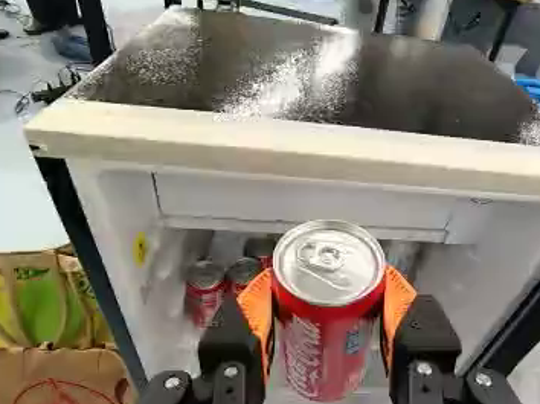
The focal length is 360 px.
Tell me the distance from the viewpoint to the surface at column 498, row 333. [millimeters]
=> Its depth is about 390 mm.
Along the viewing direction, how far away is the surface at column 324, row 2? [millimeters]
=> It's roughly 4577 mm from the lens.
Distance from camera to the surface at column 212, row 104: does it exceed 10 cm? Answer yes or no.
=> Yes.
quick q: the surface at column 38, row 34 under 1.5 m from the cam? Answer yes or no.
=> No.
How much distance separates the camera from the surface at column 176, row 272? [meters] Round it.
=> It's about 0.53 m away.
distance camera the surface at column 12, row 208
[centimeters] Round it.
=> 140 cm from the camera.
